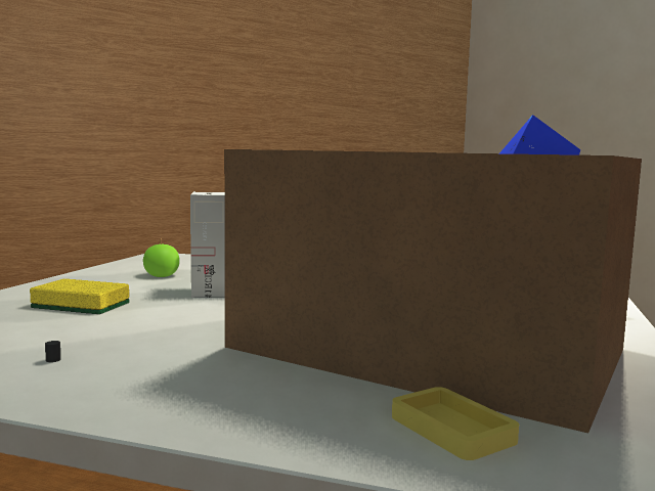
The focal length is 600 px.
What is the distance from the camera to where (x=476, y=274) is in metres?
0.52

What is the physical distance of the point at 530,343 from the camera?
0.50m

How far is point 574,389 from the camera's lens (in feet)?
1.59

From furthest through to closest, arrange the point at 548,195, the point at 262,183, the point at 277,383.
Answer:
the point at 262,183 > the point at 277,383 > the point at 548,195

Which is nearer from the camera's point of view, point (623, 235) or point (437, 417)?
point (437, 417)

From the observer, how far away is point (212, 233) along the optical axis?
0.90m

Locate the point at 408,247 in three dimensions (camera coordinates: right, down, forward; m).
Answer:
(0.074, 0.001, 0.547)

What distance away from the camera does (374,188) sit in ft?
1.83

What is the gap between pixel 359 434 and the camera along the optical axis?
47.3 centimetres

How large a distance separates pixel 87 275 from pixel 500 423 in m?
0.81

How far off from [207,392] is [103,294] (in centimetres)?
32.8

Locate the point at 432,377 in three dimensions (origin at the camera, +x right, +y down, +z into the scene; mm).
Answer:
(95, 121, 550)

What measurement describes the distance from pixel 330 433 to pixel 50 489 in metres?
1.72

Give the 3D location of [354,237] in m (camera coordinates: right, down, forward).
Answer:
(0.026, -0.007, 0.576)

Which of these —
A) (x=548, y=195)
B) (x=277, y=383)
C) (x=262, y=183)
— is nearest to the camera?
(x=548, y=195)

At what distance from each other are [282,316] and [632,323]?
49.8 cm

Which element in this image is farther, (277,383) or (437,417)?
(277,383)

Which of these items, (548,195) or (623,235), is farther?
(623,235)

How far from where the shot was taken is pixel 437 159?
52.4 centimetres

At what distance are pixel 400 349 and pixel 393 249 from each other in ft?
0.31

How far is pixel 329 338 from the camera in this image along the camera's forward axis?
604 mm

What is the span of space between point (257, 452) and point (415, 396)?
0.15 metres

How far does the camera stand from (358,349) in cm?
58.7
